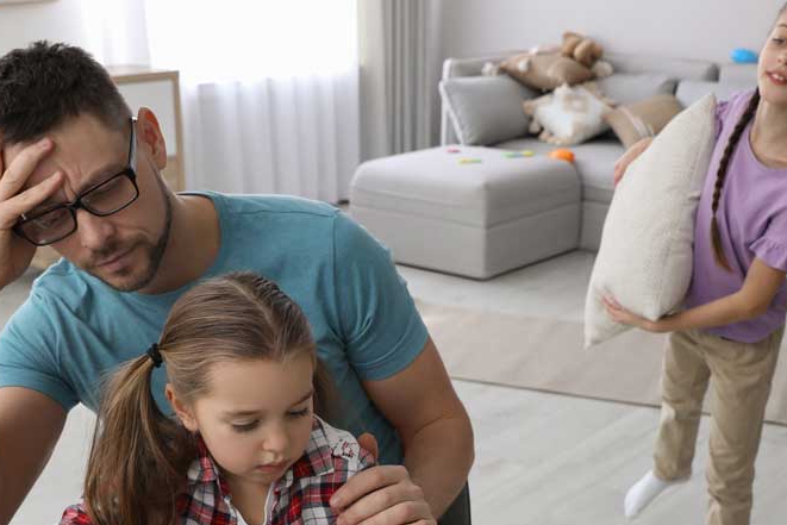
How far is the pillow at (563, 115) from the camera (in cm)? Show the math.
Edges: (525, 108), (612, 108)
Physical size ≈ 38.3 cm
Size in the image = 612 - 525 = 87 px
Focal length ≈ 1140 px
Depth = focal length · physical size / size in the image = 1140 · 38.3 / 87 = 501.9 cm
